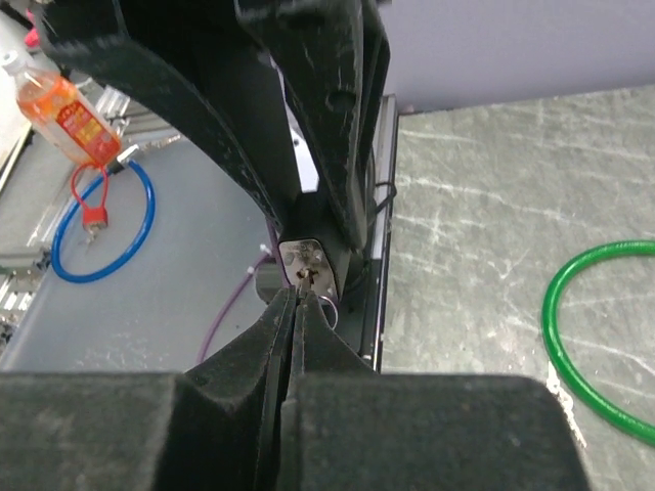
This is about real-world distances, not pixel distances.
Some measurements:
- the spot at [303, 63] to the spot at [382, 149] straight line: 20.2 inches.
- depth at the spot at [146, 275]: 23.1 inches.
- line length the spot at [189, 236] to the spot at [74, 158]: 11.7 inches.
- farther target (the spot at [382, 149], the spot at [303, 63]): The spot at [382, 149].
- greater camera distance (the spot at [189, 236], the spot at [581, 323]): The spot at [189, 236].
